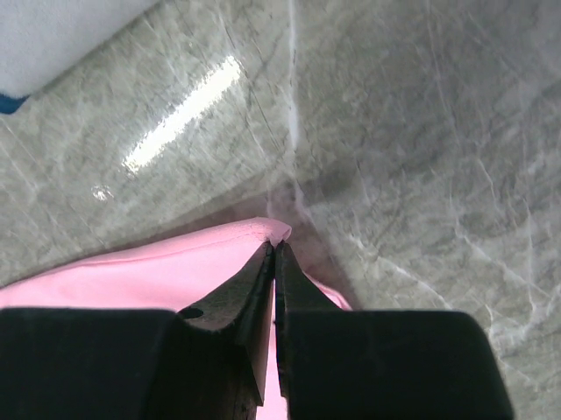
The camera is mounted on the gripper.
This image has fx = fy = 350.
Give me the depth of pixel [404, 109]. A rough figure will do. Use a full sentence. The camera is separated from pixel [404, 109] by 13 centimetres.
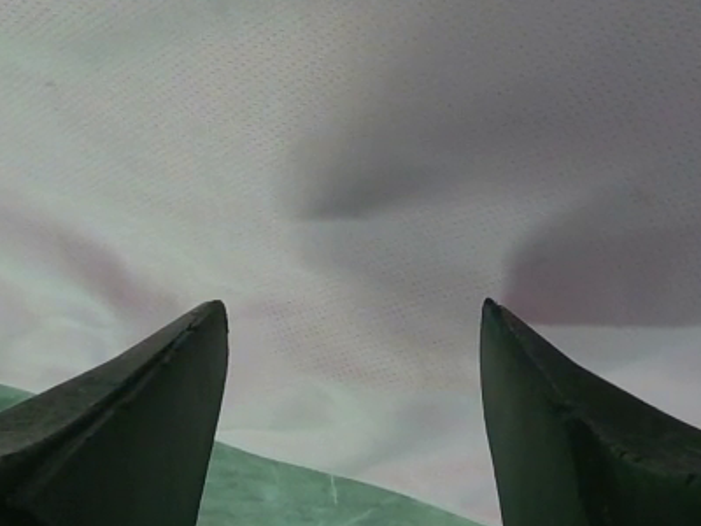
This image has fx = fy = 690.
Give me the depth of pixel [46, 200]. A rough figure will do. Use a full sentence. The camera is separated from pixel [46, 200] by 19 centimetres.
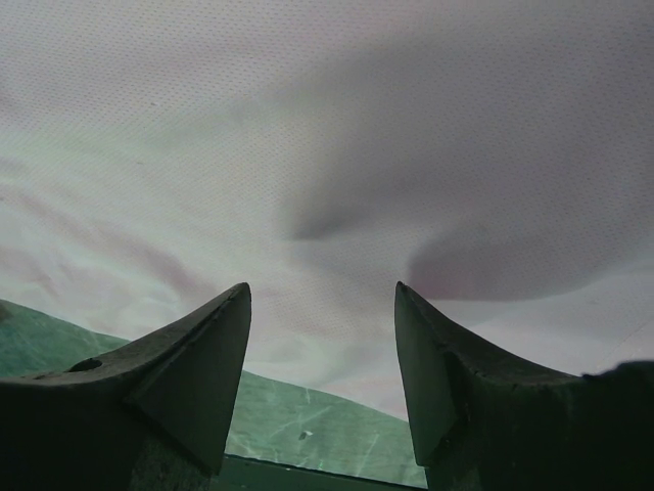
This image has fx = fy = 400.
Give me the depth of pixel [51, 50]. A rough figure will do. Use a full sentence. The camera is separated from pixel [51, 50] by 13 centimetres.
